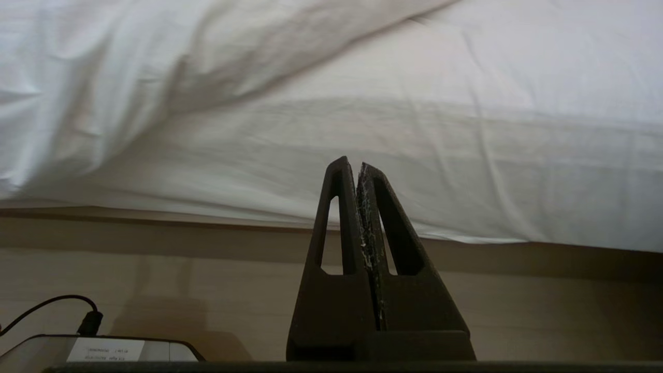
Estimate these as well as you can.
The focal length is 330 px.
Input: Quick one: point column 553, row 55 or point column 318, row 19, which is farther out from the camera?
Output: point column 553, row 55
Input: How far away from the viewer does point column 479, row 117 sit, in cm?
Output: 37.5 cm
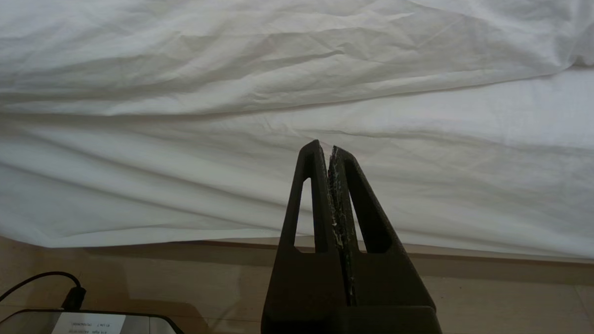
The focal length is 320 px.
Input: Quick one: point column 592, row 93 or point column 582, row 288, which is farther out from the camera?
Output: point column 582, row 288
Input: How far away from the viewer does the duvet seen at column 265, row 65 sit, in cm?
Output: 30.7 cm
